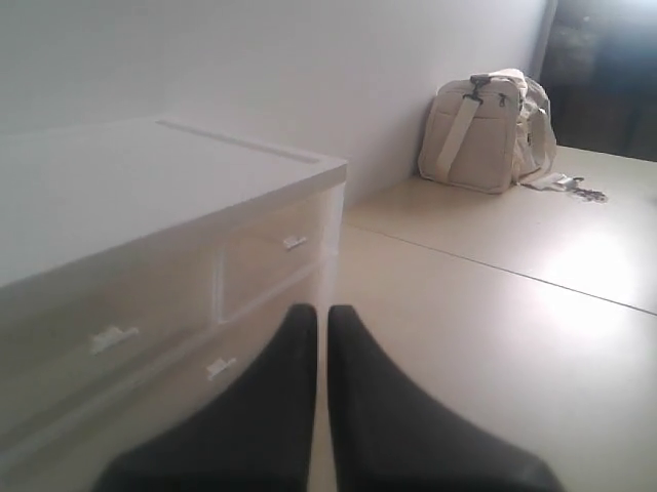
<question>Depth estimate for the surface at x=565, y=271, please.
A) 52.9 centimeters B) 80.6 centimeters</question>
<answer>B</answer>
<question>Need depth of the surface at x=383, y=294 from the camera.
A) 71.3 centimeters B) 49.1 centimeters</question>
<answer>A</answer>
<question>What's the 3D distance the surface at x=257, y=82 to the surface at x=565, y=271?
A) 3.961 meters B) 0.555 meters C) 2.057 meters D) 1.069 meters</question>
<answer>B</answer>
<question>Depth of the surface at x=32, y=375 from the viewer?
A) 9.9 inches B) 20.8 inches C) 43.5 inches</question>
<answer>A</answer>
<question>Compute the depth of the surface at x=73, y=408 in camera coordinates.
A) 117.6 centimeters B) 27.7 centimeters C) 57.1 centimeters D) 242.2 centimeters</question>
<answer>B</answer>
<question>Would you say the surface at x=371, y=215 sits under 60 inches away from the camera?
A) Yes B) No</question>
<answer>A</answer>
